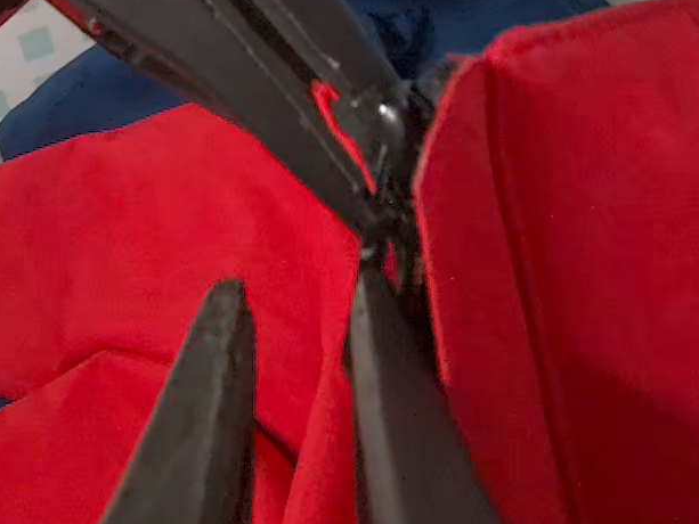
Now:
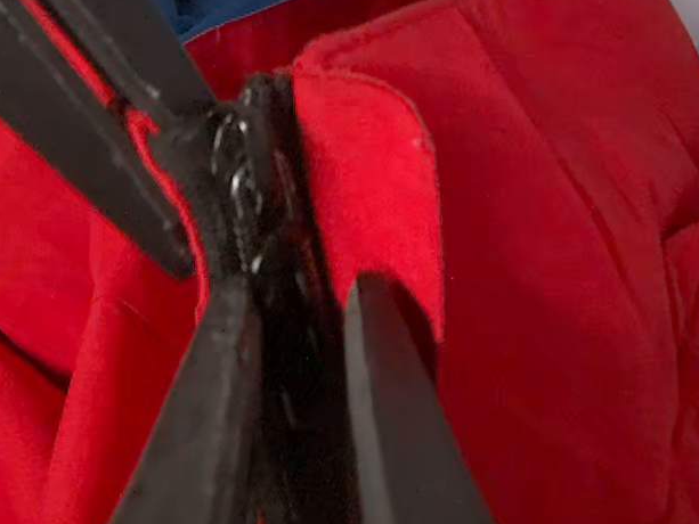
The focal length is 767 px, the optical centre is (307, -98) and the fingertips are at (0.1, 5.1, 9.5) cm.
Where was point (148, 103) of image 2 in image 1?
[330, 73]
